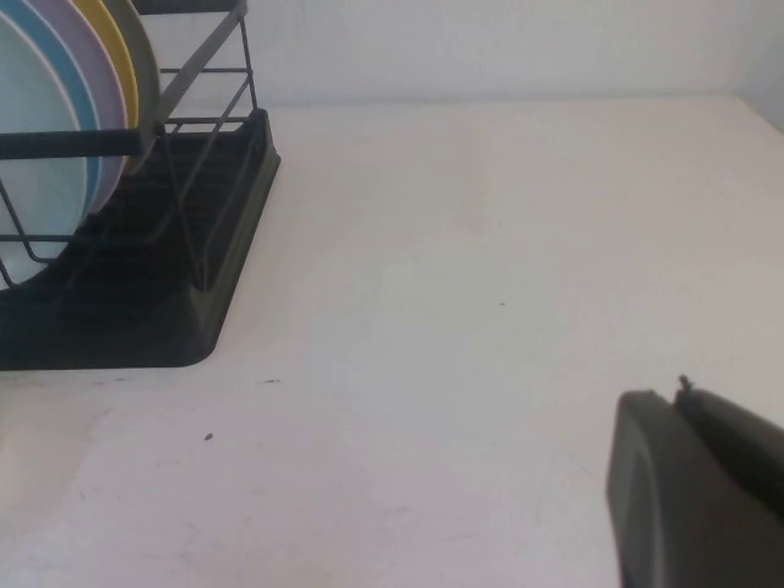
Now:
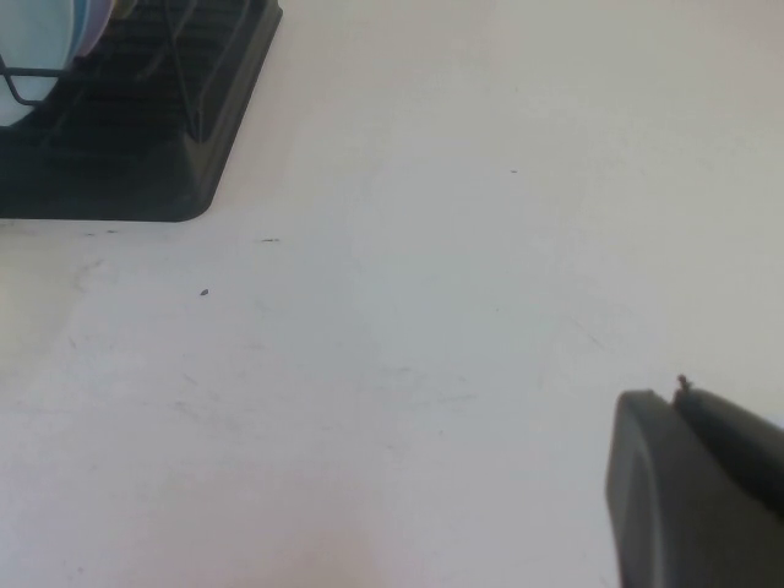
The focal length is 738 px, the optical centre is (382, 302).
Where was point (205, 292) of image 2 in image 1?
[209, 436]
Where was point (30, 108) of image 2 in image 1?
[43, 265]
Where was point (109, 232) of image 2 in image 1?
[117, 380]
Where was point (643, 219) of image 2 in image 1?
[630, 346]
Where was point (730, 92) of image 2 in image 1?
[704, 218]
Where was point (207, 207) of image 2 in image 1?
[211, 351]
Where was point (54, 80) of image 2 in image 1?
[65, 243]
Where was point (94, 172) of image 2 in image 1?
[104, 324]
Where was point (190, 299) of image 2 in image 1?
[195, 445]
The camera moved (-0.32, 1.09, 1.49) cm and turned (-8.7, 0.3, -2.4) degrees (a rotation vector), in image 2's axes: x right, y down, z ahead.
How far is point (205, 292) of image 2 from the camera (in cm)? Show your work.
In image 1: (209, 436)
Lens distortion: small
Without the rotation = (209, 436) rotated by (8.7, -0.3, 2.4) degrees = (204, 315)
Shift in y = 315 - 292 = 23 px
Pixels from centre = 315 - 302 = 13 px
Depth = (focal length · move down - pixels from centre · move ahead) / shift = (738 · 1.09 - 13 · 1.49) / 23 = (804.42 - 19.37) / 23 = 785.05 / 23 = 34.1 cm
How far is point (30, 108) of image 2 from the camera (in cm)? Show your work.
In image 1: (43, 265)
Lens distortion: small
Without the rotation = (43, 265) rotated by (8.7, -0.3, 2.4) degrees = (35, 136)
Shift in y = 136 - 108 = 28 px
Pixels from centre = 136 - 302 = -166 px
Depth = (focal length · move down - pixels from centre · move ahead) / shift = (738 · 1.09 - (-166) · 1.49) / 28 = (804.42 - (-247.34)) / 28 = 1051.76 / 28 = 37.6 cm
